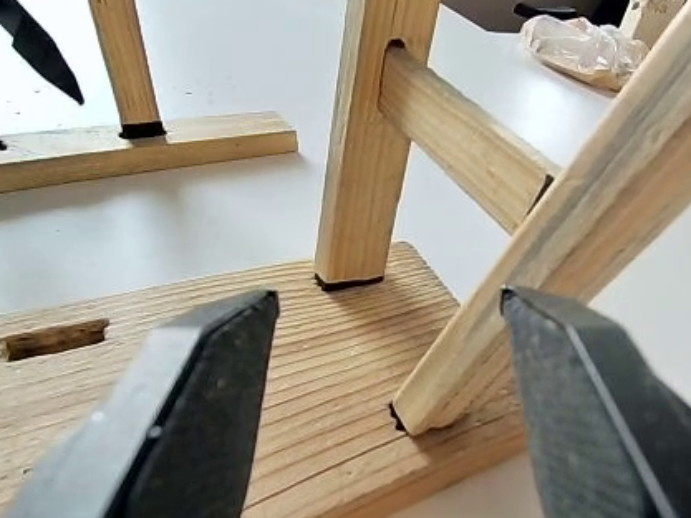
### Work out how far the spot at (x=328, y=321) is from the camera's viewpoint.
0.241 m.

### How far is it from the spot at (x=328, y=321) over to the spot at (x=600, y=345)?
0.179 m.

### how much farther is the spot at (x=299, y=177) compared to the spot at (x=365, y=230)
0.134 m.

### Pick the nearer of the spot at (x=574, y=254) and the spot at (x=410, y=412).
The spot at (x=574, y=254).

### At what distance from the camera does the spot at (x=600, y=345) appear?
0.069 m.

